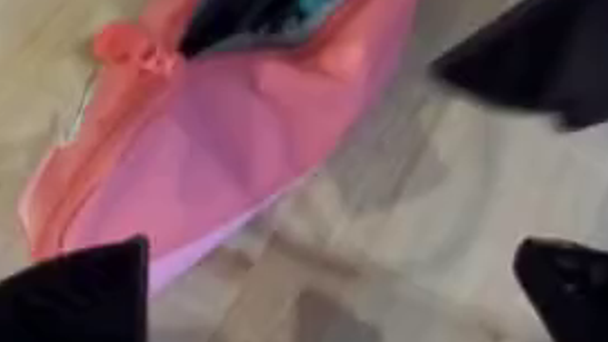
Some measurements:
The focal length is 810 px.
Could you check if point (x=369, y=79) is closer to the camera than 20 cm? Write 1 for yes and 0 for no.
0

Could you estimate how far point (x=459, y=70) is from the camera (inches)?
Depth: 11.4 in.

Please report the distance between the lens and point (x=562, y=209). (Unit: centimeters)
About 45.6 cm.

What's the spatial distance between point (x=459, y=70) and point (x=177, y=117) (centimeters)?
Around 10.6 cm.

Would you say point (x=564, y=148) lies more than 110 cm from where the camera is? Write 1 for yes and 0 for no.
0

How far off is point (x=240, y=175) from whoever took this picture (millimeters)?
361 mm from the camera.

